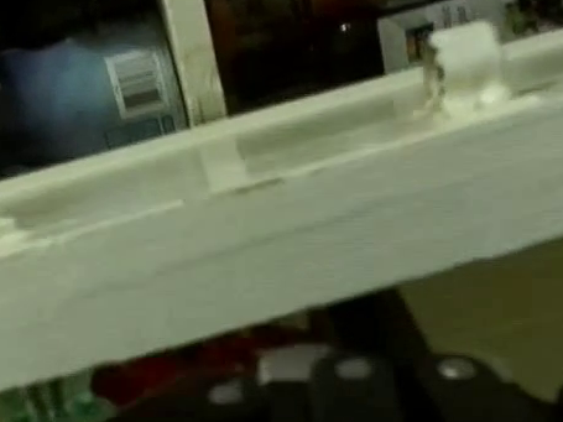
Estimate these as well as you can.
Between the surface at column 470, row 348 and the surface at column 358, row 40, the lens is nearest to the surface at column 470, row 348.
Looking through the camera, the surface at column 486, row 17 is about 608 millimetres away.
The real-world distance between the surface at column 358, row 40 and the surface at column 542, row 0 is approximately 121 millimetres.
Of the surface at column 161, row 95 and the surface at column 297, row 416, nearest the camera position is the surface at column 297, row 416.
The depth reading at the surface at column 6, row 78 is 552 millimetres.
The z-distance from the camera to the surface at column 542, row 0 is 612 millimetres.
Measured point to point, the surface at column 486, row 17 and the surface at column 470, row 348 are 252 millimetres apart.
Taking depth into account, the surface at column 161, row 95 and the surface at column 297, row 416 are 454 millimetres apart.
